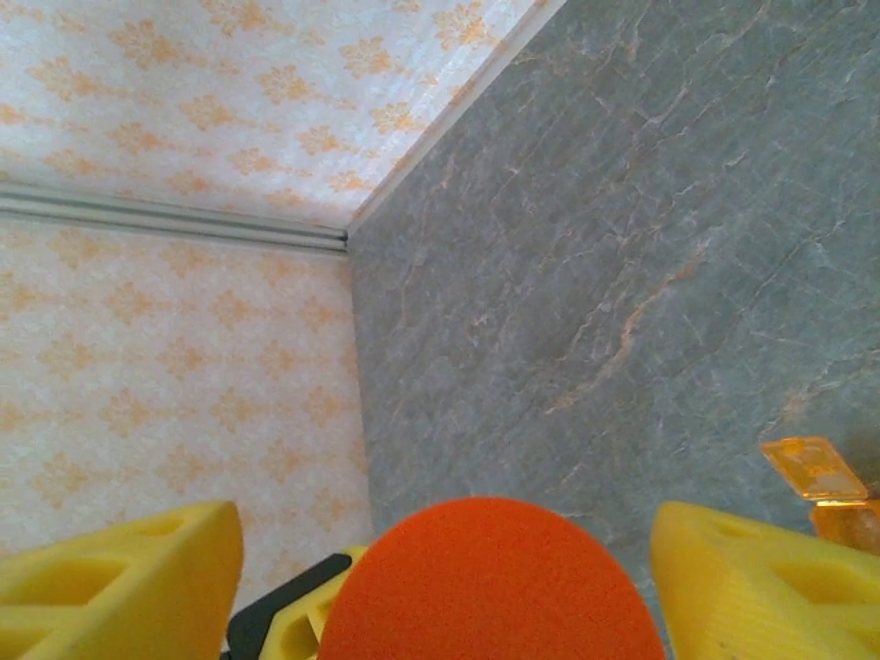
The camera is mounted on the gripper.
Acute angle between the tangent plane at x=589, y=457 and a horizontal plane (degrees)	0°
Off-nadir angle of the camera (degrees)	58°
